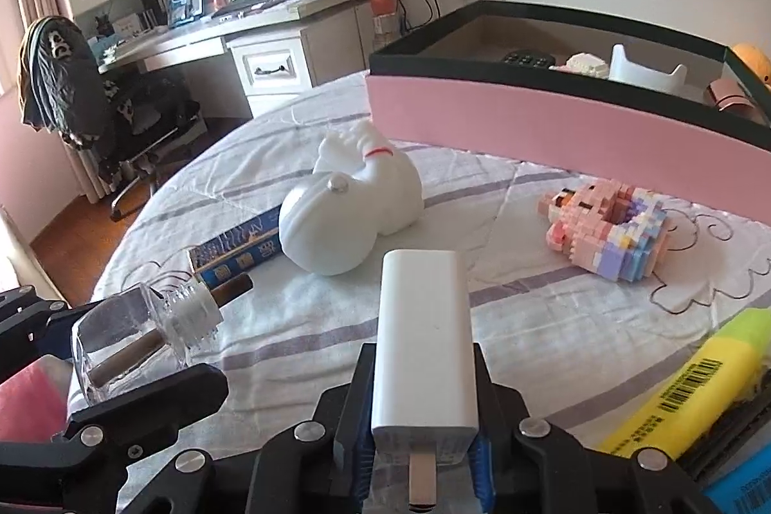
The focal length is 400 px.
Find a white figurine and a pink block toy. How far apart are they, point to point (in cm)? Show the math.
White figurine: at (379, 171), depth: about 16.6 cm
Pink block toy: at (611, 228), depth: about 15.0 cm
Gap in the image plane: about 9.9 cm
Depth gap = 16.6 - 15.0 = 1.6 cm
Straight-line distance = sqrt(gap in the image plane^2 + depth gap^2) = sqrt(9.9^2 + 1.6^2) = 10.0 cm
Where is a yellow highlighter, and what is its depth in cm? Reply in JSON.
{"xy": [701, 383], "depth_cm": 10.0}
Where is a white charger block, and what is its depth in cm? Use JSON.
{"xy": [425, 343], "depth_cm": 8.8}
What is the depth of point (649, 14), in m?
0.903
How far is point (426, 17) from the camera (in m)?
1.219
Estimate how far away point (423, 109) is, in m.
0.235
